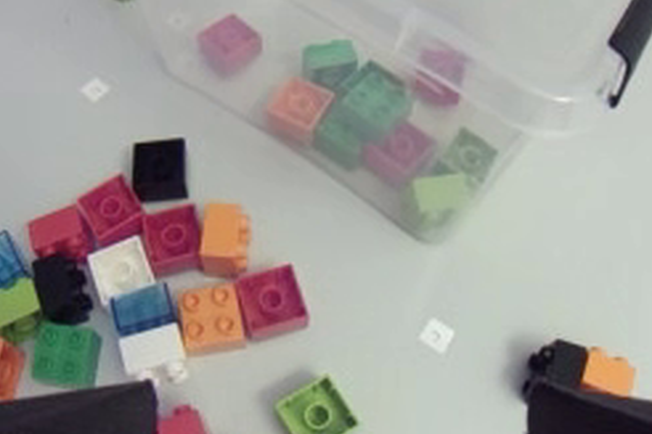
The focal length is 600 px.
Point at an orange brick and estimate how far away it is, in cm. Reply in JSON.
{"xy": [210, 321], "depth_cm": 30.7}
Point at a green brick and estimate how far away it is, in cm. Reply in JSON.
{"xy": [316, 416], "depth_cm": 29.9}
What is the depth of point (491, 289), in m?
0.35
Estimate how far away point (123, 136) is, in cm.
37.2
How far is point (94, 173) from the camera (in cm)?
35.9
